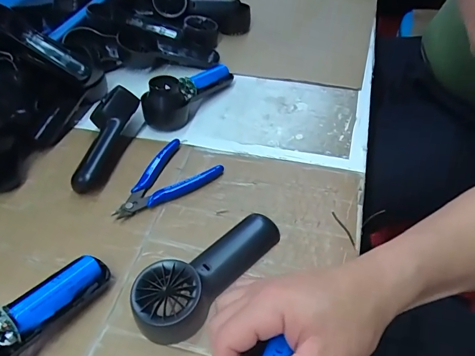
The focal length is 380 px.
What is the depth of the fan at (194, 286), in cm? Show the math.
Endpoints: (261, 214), (148, 339)
Actual span ≈ 14.8 cm
Apparent span = √((261 - 148)² + (339 - 214)²) = 169 px
Distance = focal length · actual span / apparent span = 380 · 14.8 / 169 = 33.3 cm
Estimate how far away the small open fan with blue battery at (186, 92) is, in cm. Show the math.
Endpoints: (140, 99), (232, 81)
Actual span ≈ 12.6 cm
Apparent span = √((232 - 140)² + (99 - 81)²) = 94 px
Distance = focal length · actual span / apparent span = 380 · 12.6 / 94 = 50.9 cm
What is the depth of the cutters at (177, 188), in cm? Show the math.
Endpoints: (117, 219), (220, 164)
Actual span ≈ 12.7 cm
Apparent span = √((220 - 117)² + (219 - 164)²) = 117 px
Distance = focal length · actual span / apparent span = 380 · 12.7 / 117 = 41.2 cm
